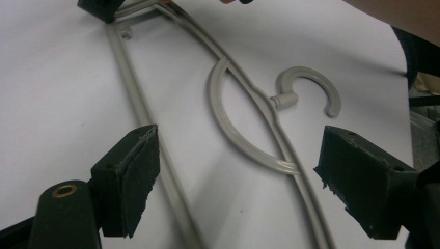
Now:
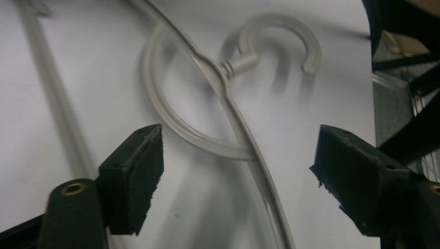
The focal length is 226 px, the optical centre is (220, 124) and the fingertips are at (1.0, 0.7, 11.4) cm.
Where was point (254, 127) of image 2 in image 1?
[300, 149]
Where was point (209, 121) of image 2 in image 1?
[264, 141]
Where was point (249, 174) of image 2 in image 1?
[297, 186]
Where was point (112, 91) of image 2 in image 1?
[185, 107]
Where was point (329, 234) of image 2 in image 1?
out of view
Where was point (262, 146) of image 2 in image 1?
[305, 164]
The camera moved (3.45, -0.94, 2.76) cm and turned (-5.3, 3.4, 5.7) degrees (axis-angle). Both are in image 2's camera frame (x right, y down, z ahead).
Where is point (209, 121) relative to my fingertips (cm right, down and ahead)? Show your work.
Same point in image 1: (264, 141)
Lens distortion: small
Corrected for the turn = (264, 141) rotated by (5.3, -3.4, -5.7) degrees = (251, 116)
Parallax in x = 251 - 209 = 42 px
Pixels from centre = 251 - 220 = 31 px
Depth = (focal length · move right - pixels from centre · move ahead) / parallax = (226 · 3.45 - 31 · 2.76) / 42 = (779.7 - 85.56) / 42 = 694.14 / 42 = 16.5 cm
Right of the camera = (x - centre x) · depth / focal length = (209 - 220) · 16.5 / 226 = -0.8 cm
Down from the camera = (y - centre y) · depth / focal length = (121 - 124) · 16.5 / 226 = -0.2 cm
Offset = (right, down, depth) - fingertips = (-0.8, -0.2, 16.5) - (1.0, 0.7, 11.4) = (-1.8, -0.9, 5.1) cm
Would closing now pinch that exact spot? no
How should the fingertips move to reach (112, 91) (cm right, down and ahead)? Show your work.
Same point in image 1: (185, 107)
Lens distortion: small
Corrected for the turn = (185, 107) rotated by (5.3, -3.4, -5.7) degrees = (168, 90)
Parallax in x = 168 - 112 = 56 px
Pixels from centre = 168 - 220 = -52 px
Depth = (focal length · move right - pixels from centre · move ahead) / parallax = (226 · 3.45 - (-52) · 2.76) / 56 = (779.7 - (-143.52)) / 56 = 923.22 / 56 = 16.5 cm
Right of the camera = (x - centre x) · depth / focal length = (112 - 220) · 16.5 / 226 = -7.9 cm
Down from the camera = (y - centre y) · depth / focal length = (91 - 124) · 16.5 / 226 = -2.4 cm
Offset = (right, down, depth) - fingertips = (-7.9, -2.4, 16.5) - (1.0, 0.7, 11.4) = (-8.9, -3.1, 5.1) cm
Would closing now pinch that exact spot? no
